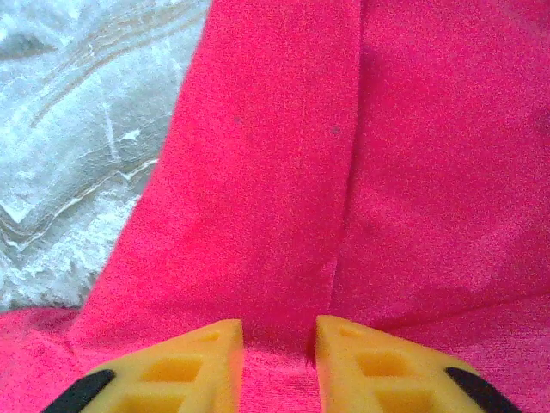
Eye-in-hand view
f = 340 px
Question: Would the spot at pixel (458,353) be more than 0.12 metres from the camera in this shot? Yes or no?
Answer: No

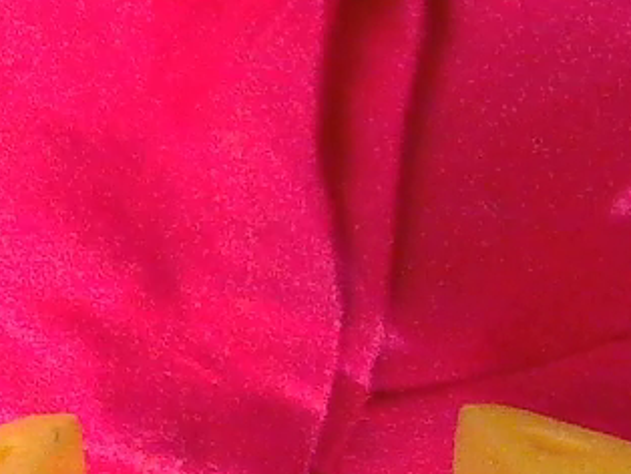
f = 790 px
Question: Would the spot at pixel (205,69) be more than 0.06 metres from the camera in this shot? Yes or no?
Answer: Yes

